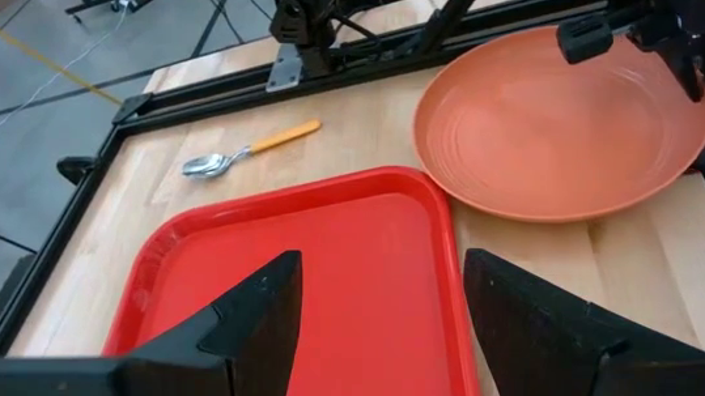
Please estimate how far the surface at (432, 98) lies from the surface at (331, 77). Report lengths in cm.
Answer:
That's roughly 17.8 centimetres.
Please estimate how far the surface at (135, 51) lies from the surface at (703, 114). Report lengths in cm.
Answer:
That's roughly 362.4 centimetres.
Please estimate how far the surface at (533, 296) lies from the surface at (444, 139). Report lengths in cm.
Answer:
That's roughly 37.1 centimetres.
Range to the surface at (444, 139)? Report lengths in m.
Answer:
Roughly 0.435 metres from the viewpoint.
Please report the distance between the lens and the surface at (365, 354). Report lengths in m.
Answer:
Close to 0.348 metres.
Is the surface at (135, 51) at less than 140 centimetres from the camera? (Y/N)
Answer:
N
